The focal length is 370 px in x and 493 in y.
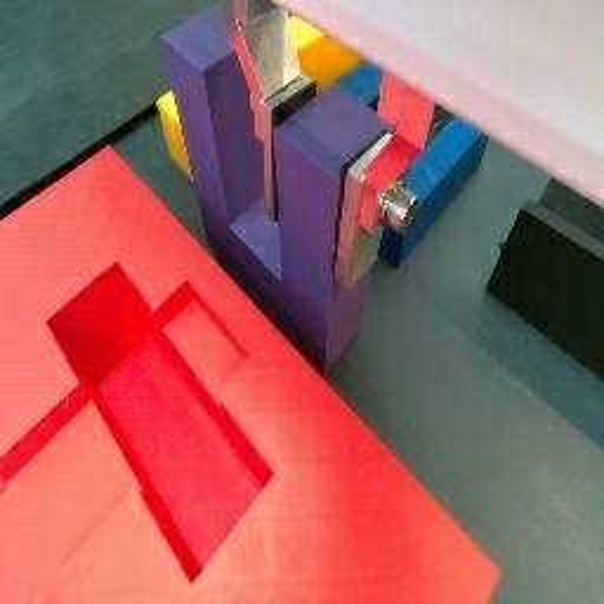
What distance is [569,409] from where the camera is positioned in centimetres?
18.0

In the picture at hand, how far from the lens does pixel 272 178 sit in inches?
5.78

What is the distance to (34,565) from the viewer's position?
11.9 cm

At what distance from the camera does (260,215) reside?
0.672 feet

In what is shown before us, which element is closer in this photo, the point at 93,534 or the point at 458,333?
the point at 93,534

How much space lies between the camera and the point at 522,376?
0.189 metres

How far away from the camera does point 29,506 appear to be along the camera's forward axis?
0.418 ft

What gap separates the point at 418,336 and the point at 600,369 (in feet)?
0.290

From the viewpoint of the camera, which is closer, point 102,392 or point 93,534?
point 93,534

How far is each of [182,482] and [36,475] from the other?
0.182 feet

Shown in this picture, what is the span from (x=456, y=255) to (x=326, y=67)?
0.549ft

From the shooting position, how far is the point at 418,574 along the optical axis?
0.344ft

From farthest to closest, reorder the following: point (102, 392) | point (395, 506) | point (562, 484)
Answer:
point (102, 392) → point (562, 484) → point (395, 506)

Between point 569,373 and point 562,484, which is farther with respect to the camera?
point 569,373

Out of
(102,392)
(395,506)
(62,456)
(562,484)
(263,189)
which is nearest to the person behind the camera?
(395,506)

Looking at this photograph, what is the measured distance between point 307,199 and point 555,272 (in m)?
0.131

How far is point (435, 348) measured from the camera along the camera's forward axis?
0.199 m

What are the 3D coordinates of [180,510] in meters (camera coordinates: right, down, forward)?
(-0.049, 0.067, 0.159)

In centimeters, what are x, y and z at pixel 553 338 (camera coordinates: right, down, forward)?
(13.8, 1.4, 19.5)

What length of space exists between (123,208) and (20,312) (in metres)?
0.056

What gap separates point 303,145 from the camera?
0.126 metres

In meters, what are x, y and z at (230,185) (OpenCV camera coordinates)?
(-0.033, -0.046, 0.189)

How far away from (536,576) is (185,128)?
0.218 meters
